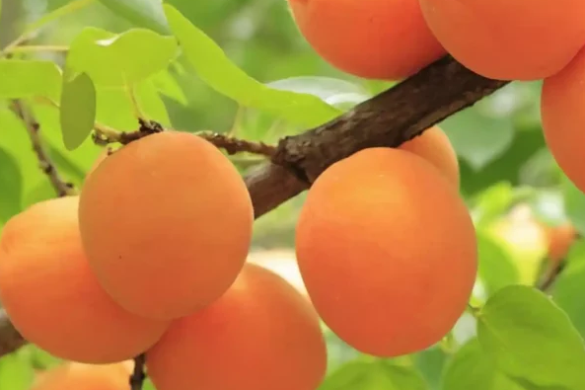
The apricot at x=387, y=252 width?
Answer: 4.6 cm.
